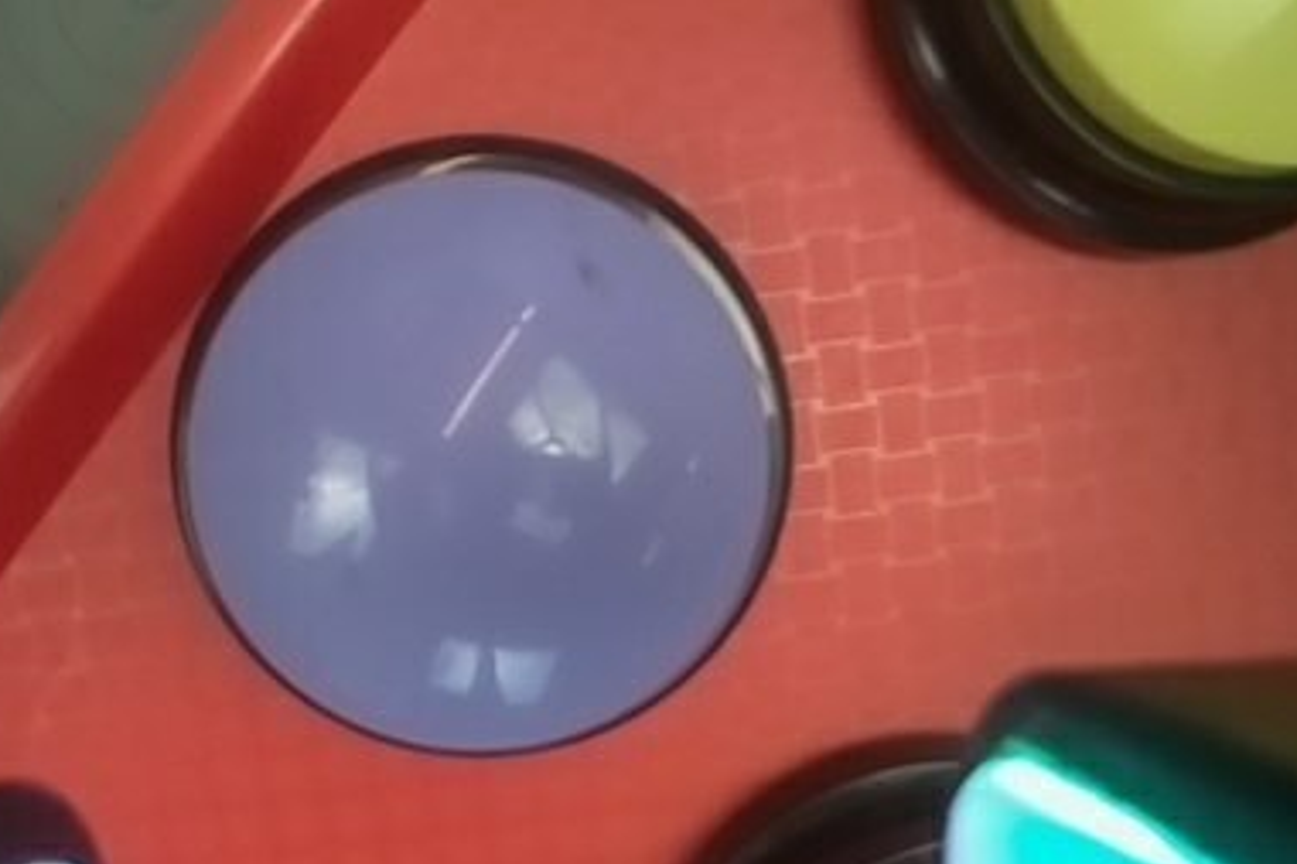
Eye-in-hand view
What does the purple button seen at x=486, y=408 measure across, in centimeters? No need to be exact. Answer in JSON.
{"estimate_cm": 7}

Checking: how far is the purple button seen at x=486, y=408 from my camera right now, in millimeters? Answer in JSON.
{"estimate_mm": 131}

